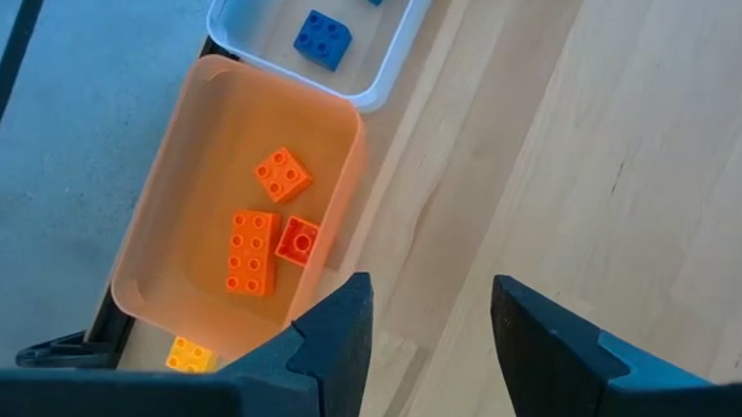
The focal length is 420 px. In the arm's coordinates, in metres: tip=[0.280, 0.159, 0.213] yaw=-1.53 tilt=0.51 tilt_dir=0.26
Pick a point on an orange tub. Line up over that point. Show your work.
Orange tub: at (160, 232)
Going straight down, the gripper lands at: (443, 290)
Error right in the image ≈ -0.211 m
Error up in the image ≈ 0.043 m
Image right, in the arm's axes = (cos(yaw), sin(yaw)) = (cos(-1.53), sin(-1.53)) = (0.041, -0.999)
Image up, in the arm's axes = (-sin(yaw), cos(yaw)) = (0.999, 0.041)
Move = error right × image right + error up × image up = -0.211 × (0.041, -0.999) + 0.043 × (0.999, 0.041) = (0.034, 0.213) m
Target = tip + move = (0.280, 0.159) + (0.034, 0.213) = (0.314, 0.372) m
Distance to move = √(0.034² + 0.213²) = 0.216 m
Already lined up (within 0.02 m)? 0.216 ≥ 0.02, so no
